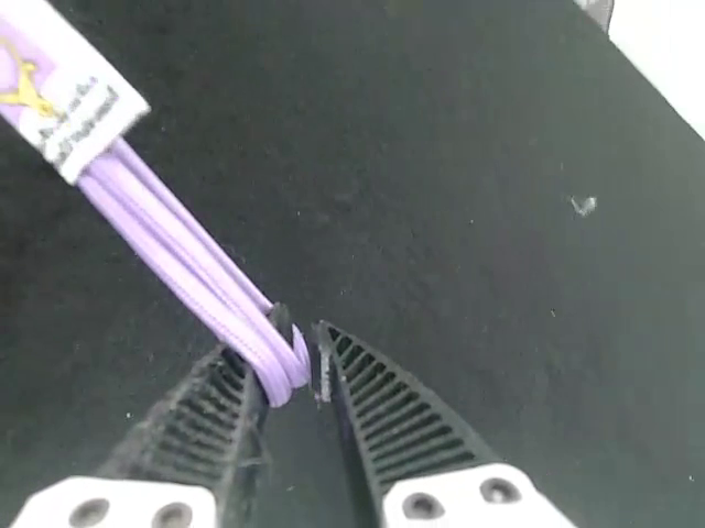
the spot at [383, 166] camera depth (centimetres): 26.3
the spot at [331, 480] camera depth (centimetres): 21.6
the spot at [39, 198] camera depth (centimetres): 18.6
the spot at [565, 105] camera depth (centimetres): 34.3
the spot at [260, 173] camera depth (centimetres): 22.9
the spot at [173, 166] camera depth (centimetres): 21.1
